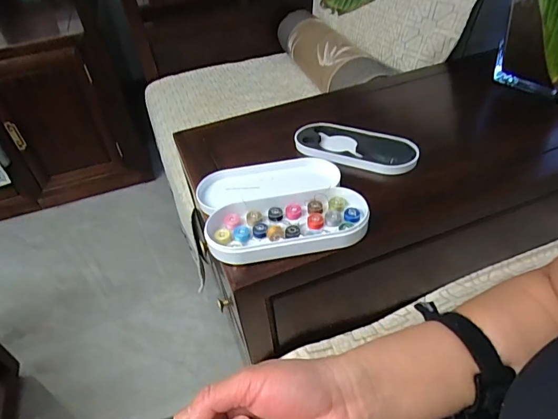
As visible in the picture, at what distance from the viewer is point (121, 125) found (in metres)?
1.395

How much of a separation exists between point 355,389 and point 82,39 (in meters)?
1.271

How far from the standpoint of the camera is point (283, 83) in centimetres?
111.9

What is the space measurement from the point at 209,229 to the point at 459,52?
0.669 metres

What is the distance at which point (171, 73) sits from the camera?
124.8 cm

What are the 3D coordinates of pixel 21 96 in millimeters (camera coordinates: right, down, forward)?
(-775, -339, 1214)

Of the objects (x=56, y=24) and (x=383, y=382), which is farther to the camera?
(x=56, y=24)

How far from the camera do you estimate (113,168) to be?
146.3cm

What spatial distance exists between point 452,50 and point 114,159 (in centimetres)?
114.0

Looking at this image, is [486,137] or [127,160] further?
[127,160]

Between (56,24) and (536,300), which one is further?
(56,24)

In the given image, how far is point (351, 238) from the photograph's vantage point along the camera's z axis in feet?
1.499

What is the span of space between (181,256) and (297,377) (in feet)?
3.339

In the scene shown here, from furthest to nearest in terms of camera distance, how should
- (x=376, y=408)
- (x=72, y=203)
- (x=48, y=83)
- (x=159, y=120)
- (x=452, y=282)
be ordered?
(x=72, y=203) > (x=48, y=83) > (x=159, y=120) > (x=452, y=282) > (x=376, y=408)

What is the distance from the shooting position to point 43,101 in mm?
1239

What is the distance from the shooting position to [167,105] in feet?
3.671

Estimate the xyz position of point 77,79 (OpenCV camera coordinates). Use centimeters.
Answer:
(-61.9, -39.9, 124.2)

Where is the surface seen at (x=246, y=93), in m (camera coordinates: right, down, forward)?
(-0.089, -0.318, 1.105)

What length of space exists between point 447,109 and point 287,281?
45.6 cm

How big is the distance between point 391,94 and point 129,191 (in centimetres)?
109.9

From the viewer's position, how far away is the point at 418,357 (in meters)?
0.291

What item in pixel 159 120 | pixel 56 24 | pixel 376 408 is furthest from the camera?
pixel 56 24

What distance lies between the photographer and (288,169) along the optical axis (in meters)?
0.578
